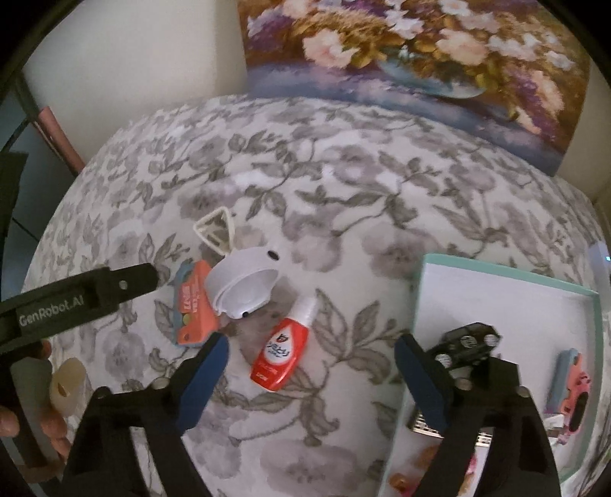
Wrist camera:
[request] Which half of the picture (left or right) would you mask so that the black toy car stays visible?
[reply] Left
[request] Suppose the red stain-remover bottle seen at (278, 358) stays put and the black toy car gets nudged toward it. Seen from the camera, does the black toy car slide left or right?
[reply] Left
